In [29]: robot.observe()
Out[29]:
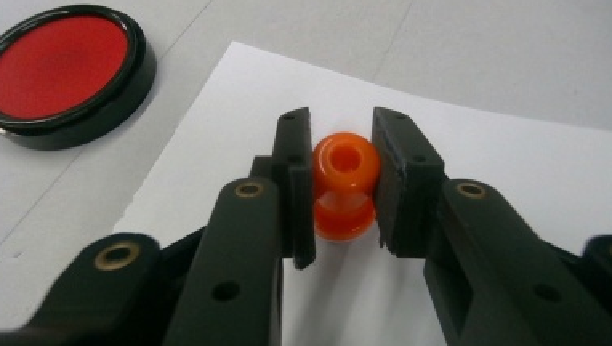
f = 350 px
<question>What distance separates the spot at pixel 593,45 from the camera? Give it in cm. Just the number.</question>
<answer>14.0</answer>
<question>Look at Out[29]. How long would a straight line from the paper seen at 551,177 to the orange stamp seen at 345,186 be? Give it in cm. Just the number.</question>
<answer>7.6</answer>
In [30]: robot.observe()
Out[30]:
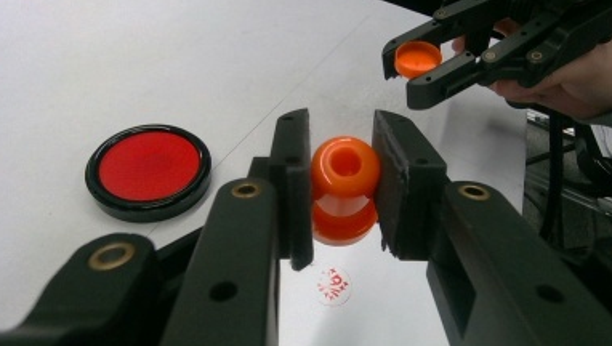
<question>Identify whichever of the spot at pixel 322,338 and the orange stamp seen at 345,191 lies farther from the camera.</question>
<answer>spot at pixel 322,338</answer>
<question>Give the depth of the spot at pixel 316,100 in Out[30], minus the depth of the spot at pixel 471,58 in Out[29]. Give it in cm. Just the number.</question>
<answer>15.2</answer>
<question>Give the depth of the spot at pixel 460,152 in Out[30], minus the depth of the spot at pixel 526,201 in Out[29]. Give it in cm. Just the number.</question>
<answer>16.4</answer>
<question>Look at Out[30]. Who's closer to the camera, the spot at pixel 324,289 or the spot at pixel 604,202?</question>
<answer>spot at pixel 324,289</answer>
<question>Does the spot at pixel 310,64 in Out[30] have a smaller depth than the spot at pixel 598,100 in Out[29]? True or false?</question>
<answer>false</answer>
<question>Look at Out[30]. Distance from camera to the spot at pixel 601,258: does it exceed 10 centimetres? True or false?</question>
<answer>false</answer>
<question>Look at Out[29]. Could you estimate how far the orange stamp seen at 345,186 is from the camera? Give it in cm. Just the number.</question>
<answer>9.7</answer>
